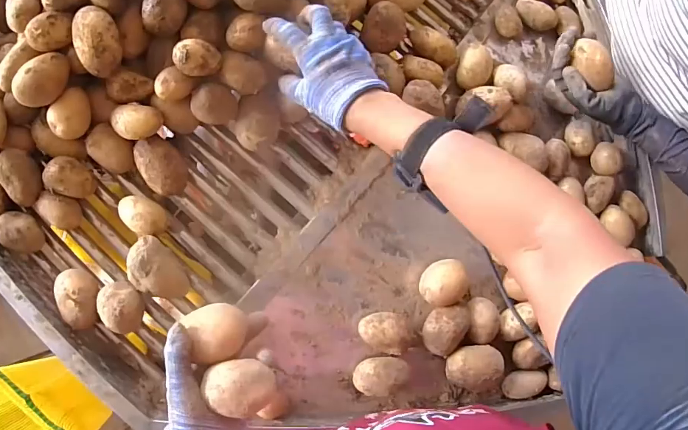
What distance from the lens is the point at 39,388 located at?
599 millimetres

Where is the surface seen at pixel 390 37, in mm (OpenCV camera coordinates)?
(64, -219, 538)

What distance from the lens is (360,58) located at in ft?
1.465

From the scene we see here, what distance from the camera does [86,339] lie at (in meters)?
0.491

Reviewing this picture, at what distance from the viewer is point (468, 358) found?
52.0cm

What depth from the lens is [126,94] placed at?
1.501 feet

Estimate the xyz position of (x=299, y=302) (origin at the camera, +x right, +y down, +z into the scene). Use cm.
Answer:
(-5.1, 10.4, 53.5)

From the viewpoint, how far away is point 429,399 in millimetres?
557

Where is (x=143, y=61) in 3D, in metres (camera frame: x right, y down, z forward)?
(-0.240, -0.188, 0.491)

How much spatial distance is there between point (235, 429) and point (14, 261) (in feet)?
1.228

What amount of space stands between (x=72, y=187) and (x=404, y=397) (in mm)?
487

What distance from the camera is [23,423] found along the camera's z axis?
0.644 meters

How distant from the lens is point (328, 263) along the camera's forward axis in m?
0.542

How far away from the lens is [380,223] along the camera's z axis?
1.853ft
